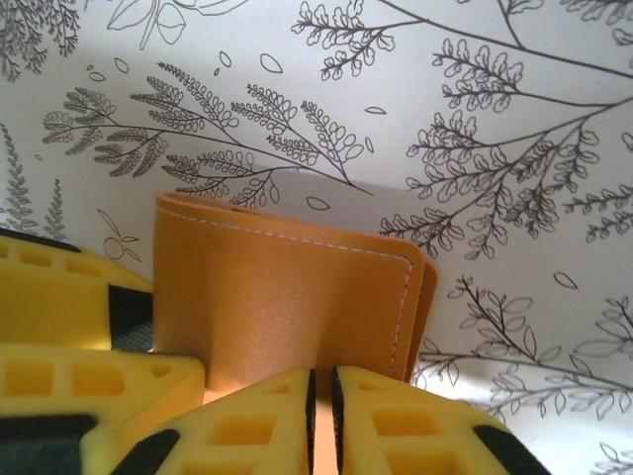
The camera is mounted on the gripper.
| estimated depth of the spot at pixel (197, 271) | 4 in. |
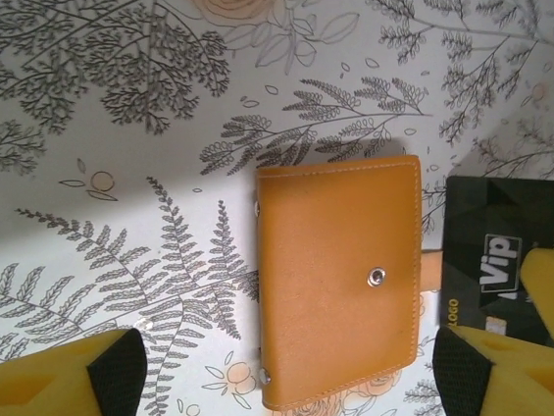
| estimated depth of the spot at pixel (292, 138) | 6 in. |
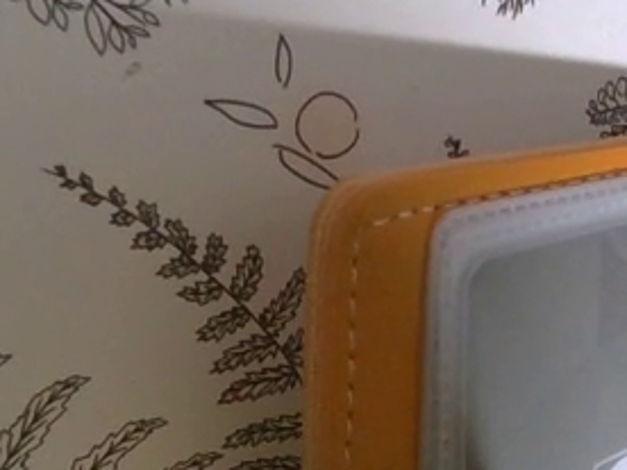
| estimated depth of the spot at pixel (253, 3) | 4 in. |
